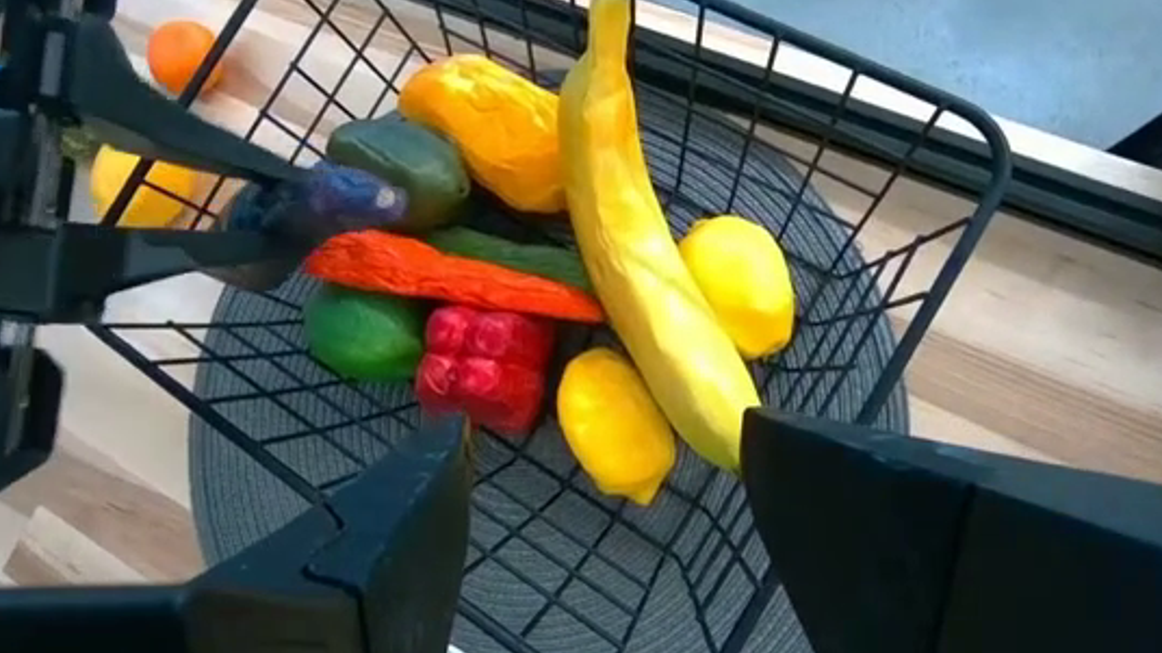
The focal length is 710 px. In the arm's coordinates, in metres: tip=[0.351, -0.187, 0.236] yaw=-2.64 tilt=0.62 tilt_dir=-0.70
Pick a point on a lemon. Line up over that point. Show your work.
Lemon: pixel (731, 252)
Spot straight below the gripper: (694, 460)
Error right in the picture ~ 0.022 m
Error up in the picture ~ 0.088 m
Picture right, in the arm's axes = (cos(yaw), sin(yaw)) = (cos(-2.64), sin(-2.64)) = (-0.877, -0.481)
Picture up, in the arm's axes = (-sin(yaw), cos(yaw)) = (0.481, -0.877)
Move = error right * picture right + error up * picture up = 0.022 * (-0.877, -0.481) + 0.088 * (0.481, -0.877) = (0.023, -0.088) m
Goal = tip + move = (0.351, -0.187) + (0.023, -0.088) = (0.374, -0.275) m
Length of the move = sqrt(0.023**2 + (-0.088)**2) = 0.091 m
Lined up before moving (within 0.02 m)? 0.091 >= 0.02, so no
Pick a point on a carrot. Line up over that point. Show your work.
Carrot: pixel (380, 261)
Spot straight below the gripper: (694, 460)
Error right in the picture ~ -0.134 m
Error up in the picture ~ 0.089 m
Picture right, in the arm's axes = (cos(yaw), sin(yaw)) = (cos(-2.64), sin(-2.64)) = (-0.877, -0.481)
Picture up, in the arm's axes = (-sin(yaw), cos(yaw)) = (0.481, -0.877)
Move = error right * picture right + error up * picture up = -0.134 * (-0.877, -0.481) + 0.089 * (0.481, -0.877) = (0.160, -0.014) m
Goal = tip + move = (0.351, -0.187) + (0.160, -0.014) = (0.511, -0.201) m
Length of the move = sqrt(0.160**2 + (-0.014)**2) = 0.161 m
Lined up before moving (within 0.02 m)? 0.161 >= 0.02, so no
